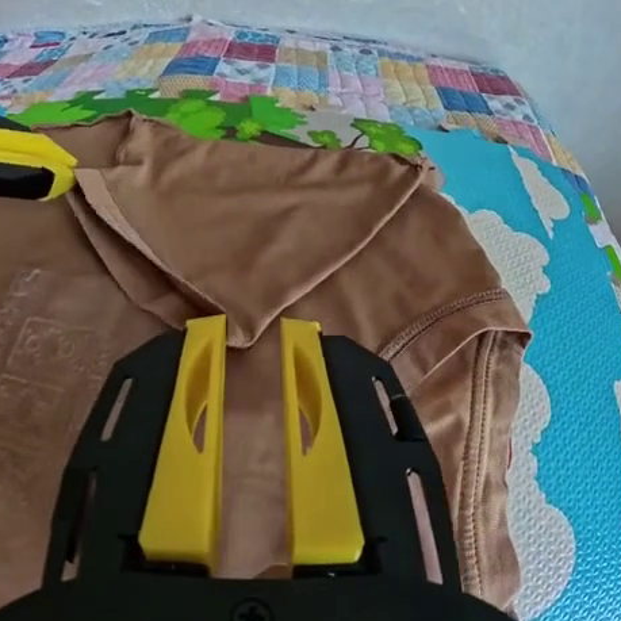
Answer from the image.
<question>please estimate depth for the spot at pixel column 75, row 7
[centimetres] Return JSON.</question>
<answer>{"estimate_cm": 53.2}</answer>
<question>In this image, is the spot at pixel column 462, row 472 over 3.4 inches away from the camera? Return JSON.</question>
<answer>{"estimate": true}</answer>
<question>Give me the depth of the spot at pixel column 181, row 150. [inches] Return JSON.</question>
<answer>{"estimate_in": 13.3}</answer>
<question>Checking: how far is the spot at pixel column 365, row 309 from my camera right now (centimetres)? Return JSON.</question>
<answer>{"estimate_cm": 26.8}</answer>
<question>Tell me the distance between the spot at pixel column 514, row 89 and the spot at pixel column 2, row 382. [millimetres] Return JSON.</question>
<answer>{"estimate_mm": 793}</answer>
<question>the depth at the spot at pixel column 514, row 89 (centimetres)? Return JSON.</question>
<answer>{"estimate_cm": 55.0}</answer>
